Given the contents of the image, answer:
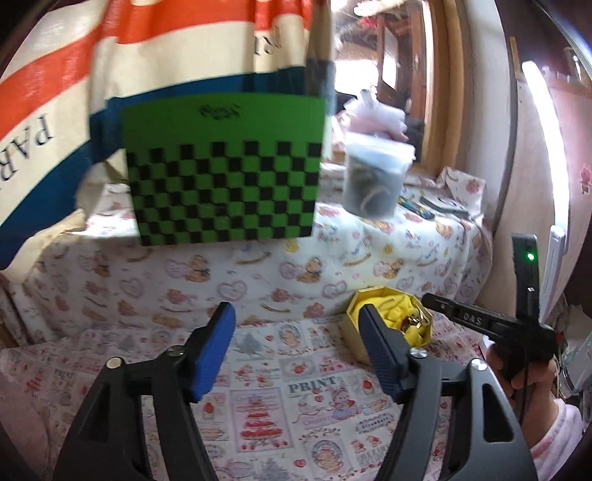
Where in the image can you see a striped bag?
(148, 56)

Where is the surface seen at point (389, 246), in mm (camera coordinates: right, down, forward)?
(123, -1, 278)

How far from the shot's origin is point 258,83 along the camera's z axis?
23.4 centimetres

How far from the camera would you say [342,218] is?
0.262 meters

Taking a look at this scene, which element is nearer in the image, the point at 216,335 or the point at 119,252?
the point at 216,335

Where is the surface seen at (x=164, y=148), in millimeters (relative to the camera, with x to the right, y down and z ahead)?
(-102, -78, 145)

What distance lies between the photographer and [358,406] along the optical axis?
190mm

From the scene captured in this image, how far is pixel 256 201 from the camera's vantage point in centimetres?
19.0

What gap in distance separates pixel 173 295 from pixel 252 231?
133mm

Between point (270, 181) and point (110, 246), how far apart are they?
7.58 inches

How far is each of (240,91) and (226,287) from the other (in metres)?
0.240

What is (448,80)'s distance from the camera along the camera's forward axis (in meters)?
0.313

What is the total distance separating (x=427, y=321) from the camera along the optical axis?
0.864 feet

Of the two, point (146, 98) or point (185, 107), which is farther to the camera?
point (146, 98)

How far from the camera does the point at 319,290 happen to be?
28.7 cm

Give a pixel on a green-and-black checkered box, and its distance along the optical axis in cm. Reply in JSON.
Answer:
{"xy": [222, 178], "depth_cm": 17.2}

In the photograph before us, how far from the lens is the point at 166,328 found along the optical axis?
25.9 cm

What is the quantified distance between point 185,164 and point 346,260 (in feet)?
0.684
